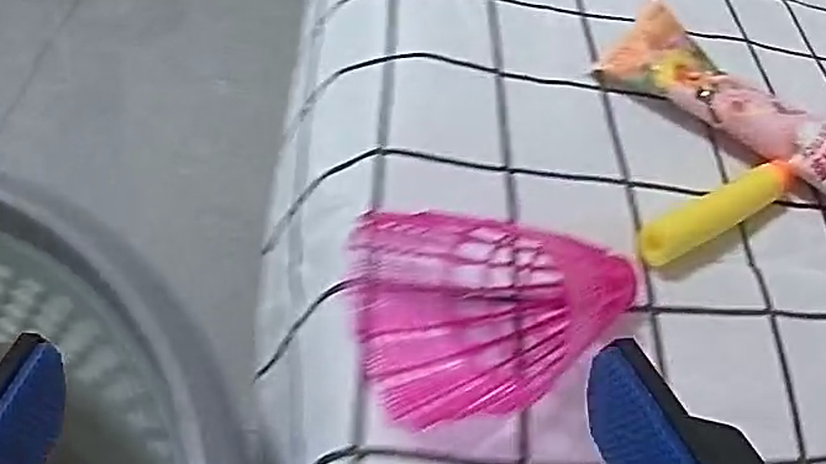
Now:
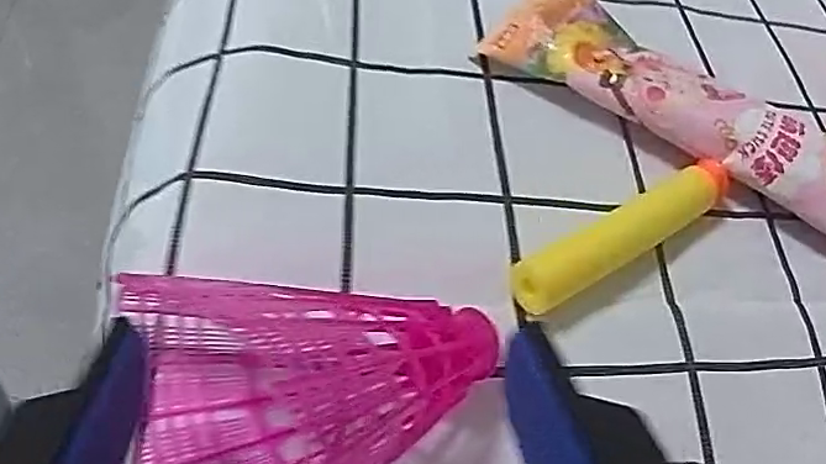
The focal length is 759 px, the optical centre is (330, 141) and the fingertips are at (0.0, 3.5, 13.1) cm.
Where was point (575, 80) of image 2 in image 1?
[675, 94]
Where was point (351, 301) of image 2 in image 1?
[529, 245]
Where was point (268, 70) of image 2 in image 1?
[432, 73]
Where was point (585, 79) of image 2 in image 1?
[683, 93]
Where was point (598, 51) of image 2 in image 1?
[692, 71]
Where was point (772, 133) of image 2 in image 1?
out of view
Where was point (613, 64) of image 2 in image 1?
[704, 83]
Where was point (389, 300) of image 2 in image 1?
[557, 246]
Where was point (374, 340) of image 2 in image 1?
[544, 278]
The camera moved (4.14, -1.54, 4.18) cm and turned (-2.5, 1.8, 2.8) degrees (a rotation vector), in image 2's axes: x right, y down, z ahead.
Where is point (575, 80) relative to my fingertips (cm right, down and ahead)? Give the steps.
Match in image 1: (675, 94)
Lens distortion: too large to triangulate
Depth ≈ 19.8 cm
Right of the camera ≈ 6.7 cm
Down from the camera ≈ -1.7 cm
From the fingertips = (right, down, depth) - fingertips = (6.7, -1.7, 19.8) - (0.0, 3.5, 13.1) = (6.7, -5.2, 6.7) cm
Between the fingers? no
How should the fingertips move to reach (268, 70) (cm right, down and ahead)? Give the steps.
Match in image 1: (432, 73)
Lens distortion: small
Corrected for the turn = (432, 73) rotated by (2.5, -1.8, -2.8) degrees = (404, 35)
Parallax in x = 404 - 268 = 136 px
Pixels from centre = 404 - 330 = 74 px
Depth = (focal length · move right - pixels from centre · move ahead) / parallax = (759 · 4.14 - 74 · 4.18) / 136 = (3142.26 - 309.32) / 136 = 2832.94 / 136 = 20.8 cm
Right of the camera = (x - centre x) · depth / focal length = (268 - 330) · 20.8 / 759 = -1.7 cm
Down from the camera = (y - centre y) · depth / focal length = (70 - 141) · 20.8 / 759 = -1.9 cm
From the fingertips = (right, down, depth) - fingertips = (-1.7, -1.9, 20.8) - (0.0, 3.5, 13.1) = (-1.7, -5.4, 7.7) cm
Between the fingers? no
